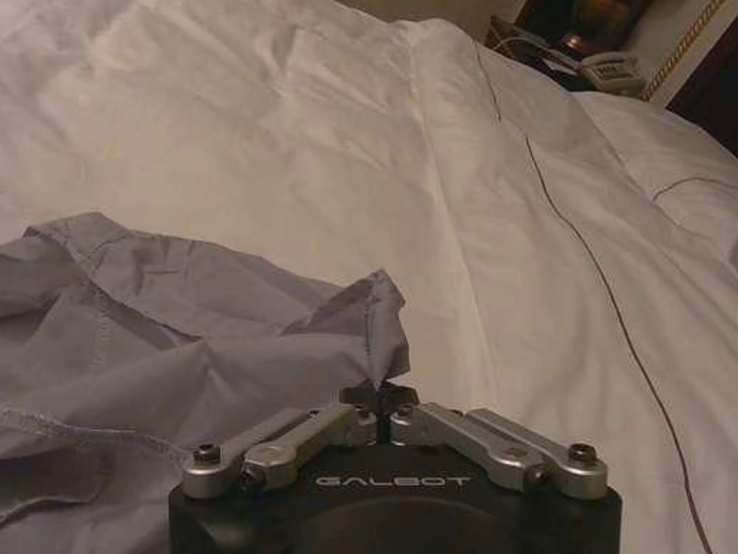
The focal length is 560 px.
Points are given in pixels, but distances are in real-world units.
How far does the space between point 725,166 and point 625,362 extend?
1.157m

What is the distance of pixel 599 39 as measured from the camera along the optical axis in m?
2.267

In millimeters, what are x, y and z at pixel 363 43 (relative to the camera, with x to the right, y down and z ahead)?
(-13, -573, 1361)

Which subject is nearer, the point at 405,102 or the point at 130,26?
the point at 130,26

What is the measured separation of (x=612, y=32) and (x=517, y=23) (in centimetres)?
129.4

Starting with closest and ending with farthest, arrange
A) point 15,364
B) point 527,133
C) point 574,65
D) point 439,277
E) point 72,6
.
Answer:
point 15,364 < point 439,277 < point 72,6 < point 527,133 < point 574,65

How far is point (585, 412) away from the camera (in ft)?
1.761

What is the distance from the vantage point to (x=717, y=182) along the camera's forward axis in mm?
1352

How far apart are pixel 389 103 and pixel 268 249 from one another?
1.896ft

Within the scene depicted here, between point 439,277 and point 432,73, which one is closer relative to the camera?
point 439,277

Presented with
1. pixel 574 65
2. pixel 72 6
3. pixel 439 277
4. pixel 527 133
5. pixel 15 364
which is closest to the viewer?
pixel 15 364

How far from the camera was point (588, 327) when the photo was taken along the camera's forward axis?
0.630m

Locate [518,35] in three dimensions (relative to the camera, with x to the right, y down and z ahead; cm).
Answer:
(58.2, -94.4, 218.1)

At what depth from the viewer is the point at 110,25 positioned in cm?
84.5

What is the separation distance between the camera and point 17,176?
540 millimetres

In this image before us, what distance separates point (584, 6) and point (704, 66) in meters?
0.574

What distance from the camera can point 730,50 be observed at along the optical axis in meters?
1.769

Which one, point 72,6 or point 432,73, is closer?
point 72,6

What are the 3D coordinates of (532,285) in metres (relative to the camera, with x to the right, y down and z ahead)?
(0.191, 0.010, 0.662)

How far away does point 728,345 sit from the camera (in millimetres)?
684

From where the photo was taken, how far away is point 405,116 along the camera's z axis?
1.044m

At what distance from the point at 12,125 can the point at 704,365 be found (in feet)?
2.647

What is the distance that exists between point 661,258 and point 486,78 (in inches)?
25.50
